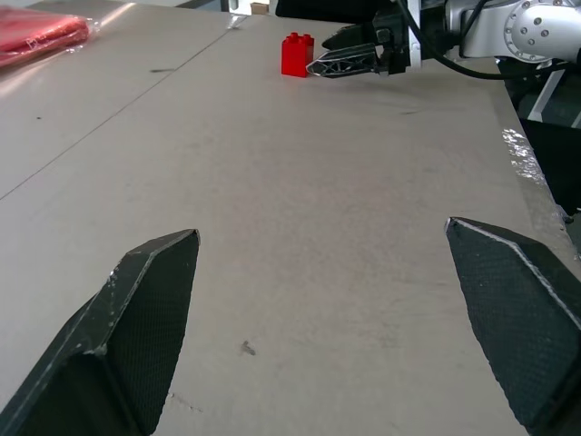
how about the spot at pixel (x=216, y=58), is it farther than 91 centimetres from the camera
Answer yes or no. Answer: no
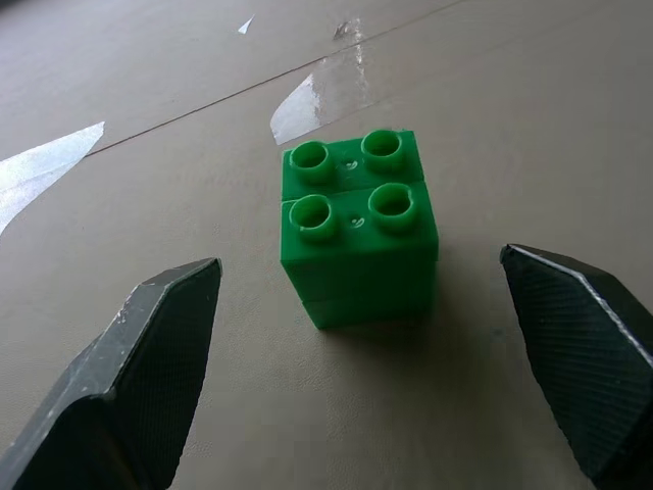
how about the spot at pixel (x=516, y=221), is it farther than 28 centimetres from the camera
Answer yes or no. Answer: no
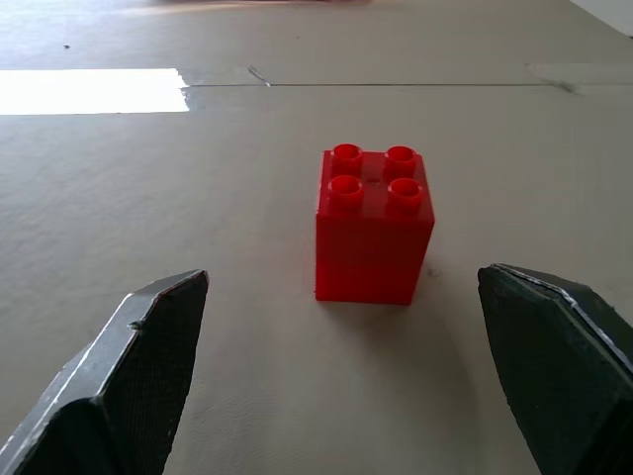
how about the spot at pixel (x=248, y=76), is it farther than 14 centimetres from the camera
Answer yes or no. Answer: yes
